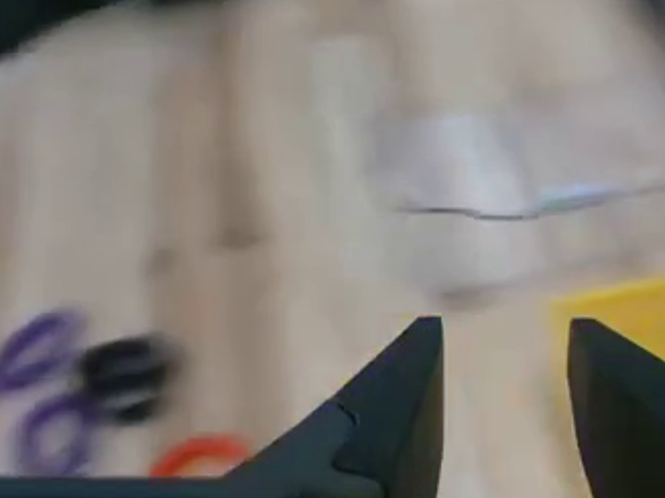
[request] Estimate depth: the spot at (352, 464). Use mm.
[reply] 62
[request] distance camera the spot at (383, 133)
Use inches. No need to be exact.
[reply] 19
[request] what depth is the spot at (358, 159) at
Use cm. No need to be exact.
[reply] 47
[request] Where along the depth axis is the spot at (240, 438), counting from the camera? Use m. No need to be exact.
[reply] 0.38
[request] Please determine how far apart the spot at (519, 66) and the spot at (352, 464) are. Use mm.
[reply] 474
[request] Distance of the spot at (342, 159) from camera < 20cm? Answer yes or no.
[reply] No.
